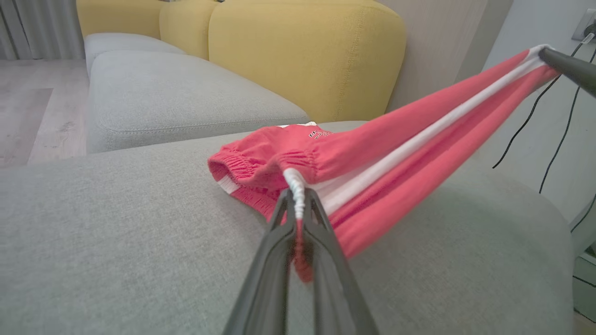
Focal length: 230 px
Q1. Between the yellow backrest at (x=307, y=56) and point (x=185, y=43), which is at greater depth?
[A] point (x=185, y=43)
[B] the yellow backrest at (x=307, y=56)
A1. A

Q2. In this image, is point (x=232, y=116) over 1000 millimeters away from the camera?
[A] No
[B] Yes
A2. A

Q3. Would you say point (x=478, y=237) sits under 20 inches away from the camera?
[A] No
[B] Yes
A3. B

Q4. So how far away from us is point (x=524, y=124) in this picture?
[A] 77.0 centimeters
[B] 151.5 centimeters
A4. A

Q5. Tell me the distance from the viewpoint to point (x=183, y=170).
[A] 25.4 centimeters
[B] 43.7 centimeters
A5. A

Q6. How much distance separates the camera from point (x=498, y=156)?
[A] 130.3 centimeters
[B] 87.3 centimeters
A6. B

